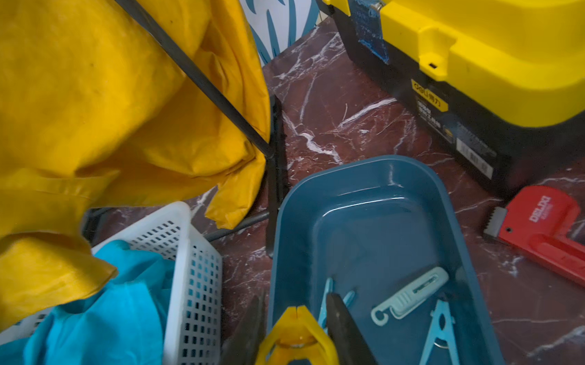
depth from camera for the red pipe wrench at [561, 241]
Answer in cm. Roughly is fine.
18 cm.
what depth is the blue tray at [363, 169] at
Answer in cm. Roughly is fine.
25 cm.
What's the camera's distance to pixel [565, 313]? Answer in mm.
172 mm.
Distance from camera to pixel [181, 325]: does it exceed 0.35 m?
No.
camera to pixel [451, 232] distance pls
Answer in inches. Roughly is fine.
7 in.
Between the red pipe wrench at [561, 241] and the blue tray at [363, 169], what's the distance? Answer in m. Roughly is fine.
0.16 m.
